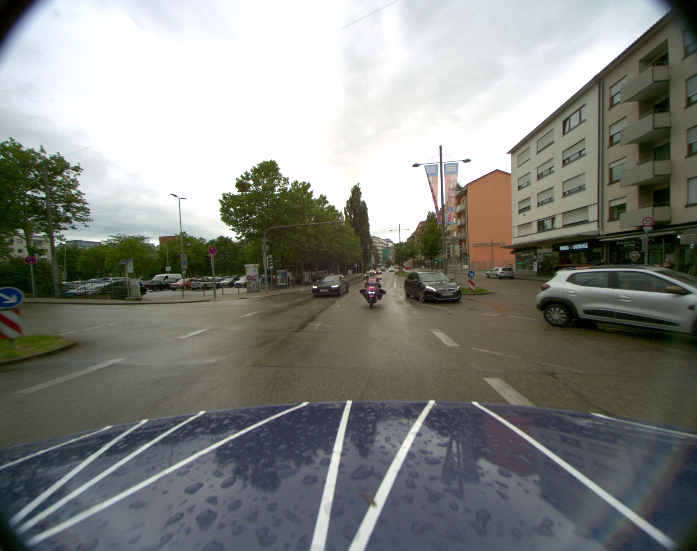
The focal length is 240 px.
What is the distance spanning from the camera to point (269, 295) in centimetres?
1999

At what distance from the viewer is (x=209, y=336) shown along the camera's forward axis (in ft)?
23.1

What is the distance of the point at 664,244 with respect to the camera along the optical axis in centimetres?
1592

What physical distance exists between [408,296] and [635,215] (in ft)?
54.7

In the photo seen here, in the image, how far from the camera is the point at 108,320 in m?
10.1

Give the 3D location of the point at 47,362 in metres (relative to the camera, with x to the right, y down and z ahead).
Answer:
(-6.26, 1.74, 5.07)

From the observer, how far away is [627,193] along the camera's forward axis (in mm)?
17815

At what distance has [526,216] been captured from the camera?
29971 millimetres

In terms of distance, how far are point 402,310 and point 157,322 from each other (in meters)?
9.64

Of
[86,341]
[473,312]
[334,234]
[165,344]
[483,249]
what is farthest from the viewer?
[483,249]

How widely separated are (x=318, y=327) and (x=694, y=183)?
2294 centimetres

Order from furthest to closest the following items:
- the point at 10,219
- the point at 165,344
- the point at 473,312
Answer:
1. the point at 10,219
2. the point at 473,312
3. the point at 165,344

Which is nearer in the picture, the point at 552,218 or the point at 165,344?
the point at 165,344

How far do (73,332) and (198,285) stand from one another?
25932 millimetres

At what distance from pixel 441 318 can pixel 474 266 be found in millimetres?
46021

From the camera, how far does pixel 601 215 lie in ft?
65.4

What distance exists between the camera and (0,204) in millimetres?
16049

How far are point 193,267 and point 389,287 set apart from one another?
3032 inches

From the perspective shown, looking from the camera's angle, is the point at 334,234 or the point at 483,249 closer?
the point at 334,234

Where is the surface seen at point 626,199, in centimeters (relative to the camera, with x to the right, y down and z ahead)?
(2030, -577, 1793)

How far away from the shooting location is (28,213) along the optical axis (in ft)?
62.1

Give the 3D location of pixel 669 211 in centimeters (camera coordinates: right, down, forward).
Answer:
(1980, -416, 1517)

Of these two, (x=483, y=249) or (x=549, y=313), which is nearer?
(x=549, y=313)
